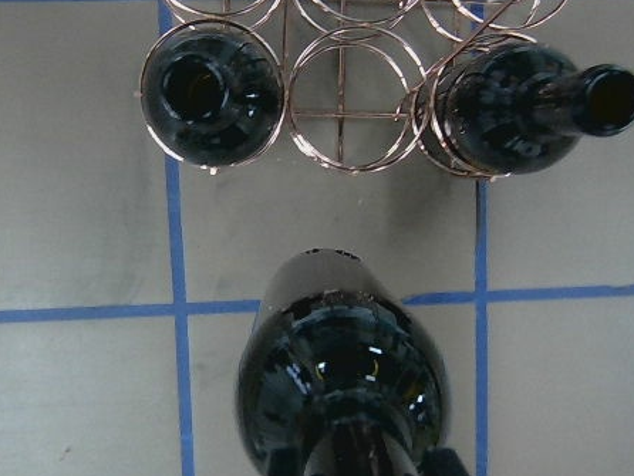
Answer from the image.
* **depth reading for point x=621, y=299:** 0.53 m
* **nearer item, point x=267, y=351 vs point x=104, y=260:** point x=267, y=351
* **depth to point x=383, y=148:** 0.51 m
* **camera range to point x=100, y=277:** 0.50 m
